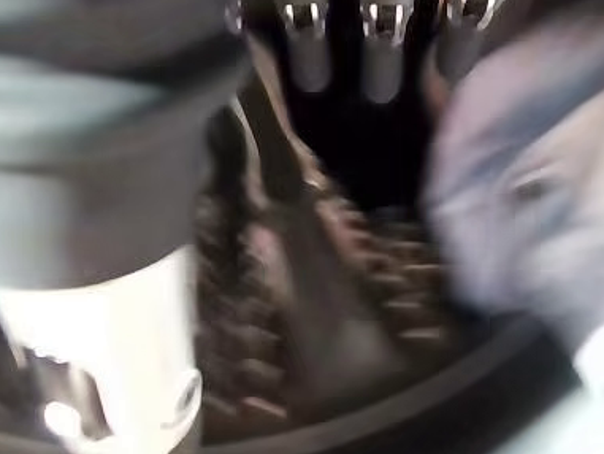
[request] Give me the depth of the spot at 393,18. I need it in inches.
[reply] 5.8
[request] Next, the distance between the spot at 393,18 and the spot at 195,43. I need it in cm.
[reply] 10.5
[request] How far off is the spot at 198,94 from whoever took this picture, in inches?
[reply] 2.4
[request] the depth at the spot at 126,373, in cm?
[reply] 8.0
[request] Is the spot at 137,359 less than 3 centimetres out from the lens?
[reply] No.
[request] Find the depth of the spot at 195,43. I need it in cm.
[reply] 5.9
